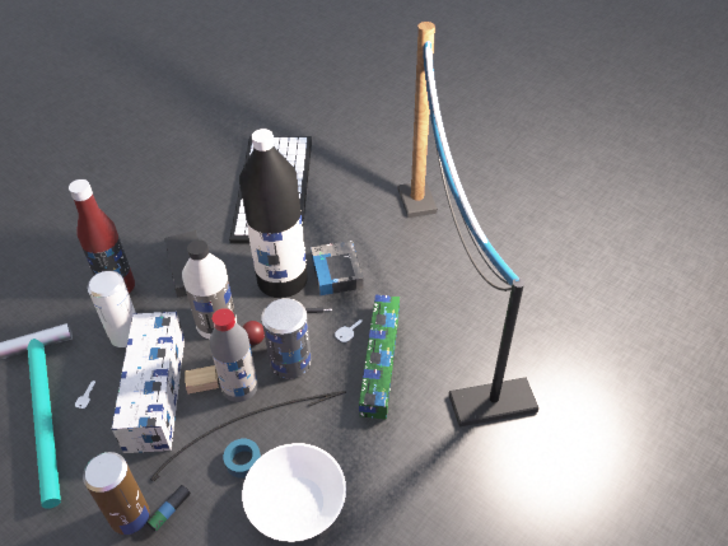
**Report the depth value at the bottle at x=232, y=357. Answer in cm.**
104.5 cm

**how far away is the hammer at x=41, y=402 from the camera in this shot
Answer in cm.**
110.4 cm

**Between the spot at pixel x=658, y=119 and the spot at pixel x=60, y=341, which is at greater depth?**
the spot at pixel x=658, y=119

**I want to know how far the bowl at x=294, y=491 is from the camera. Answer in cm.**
103.0 cm

